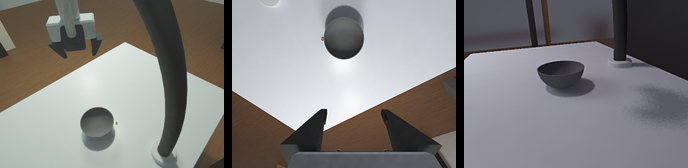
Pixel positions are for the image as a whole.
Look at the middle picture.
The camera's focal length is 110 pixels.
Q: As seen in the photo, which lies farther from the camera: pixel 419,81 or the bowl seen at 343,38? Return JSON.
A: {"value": "pixel 419,81"}
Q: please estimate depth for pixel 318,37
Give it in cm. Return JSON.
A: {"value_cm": 42.6}
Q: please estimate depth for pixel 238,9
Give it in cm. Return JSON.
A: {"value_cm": 38.0}
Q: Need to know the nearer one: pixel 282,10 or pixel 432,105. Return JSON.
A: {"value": "pixel 282,10"}
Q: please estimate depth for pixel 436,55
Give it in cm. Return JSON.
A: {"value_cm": 46.1}
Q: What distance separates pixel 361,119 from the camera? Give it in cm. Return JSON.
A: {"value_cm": 175.3}
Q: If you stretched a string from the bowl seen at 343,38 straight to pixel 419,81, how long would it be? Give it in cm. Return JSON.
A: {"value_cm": 40.2}
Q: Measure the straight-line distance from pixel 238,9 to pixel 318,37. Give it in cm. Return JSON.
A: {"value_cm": 27.0}
